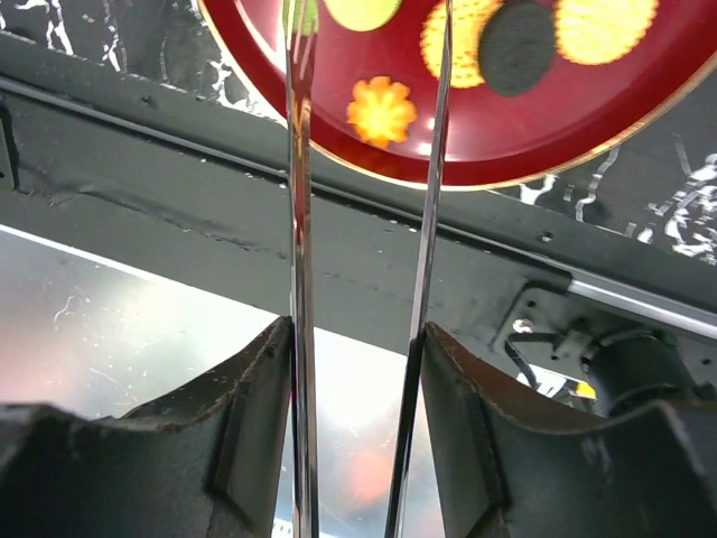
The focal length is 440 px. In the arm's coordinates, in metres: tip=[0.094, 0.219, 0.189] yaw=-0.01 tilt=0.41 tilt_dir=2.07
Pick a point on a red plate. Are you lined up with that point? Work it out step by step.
Red plate: pixel (504, 139)
Spot straight below the gripper: (409, 186)
Error right in the picture ≈ 0.057 m
Error up in the picture ≈ 0.026 m
Picture right, in the arm's axes = (cos(yaw), sin(yaw)) = (cos(-0.01), sin(-0.01)) = (1.000, -0.010)
Picture up, in the arm's axes = (-sin(yaw), cos(yaw)) = (0.010, 1.000)
Move = error right * picture right + error up * picture up = 0.057 * (1.000, -0.010) + 0.026 * (0.010, 1.000) = (0.057, 0.025) m
Target = tip + move = (0.094, 0.219) + (0.057, 0.025) = (0.151, 0.244) m
Distance to move = sqrt(0.057^2 + 0.025^2) = 0.062 m
Lined up (within 0.02 m)? 0.062 >= 0.02, so no
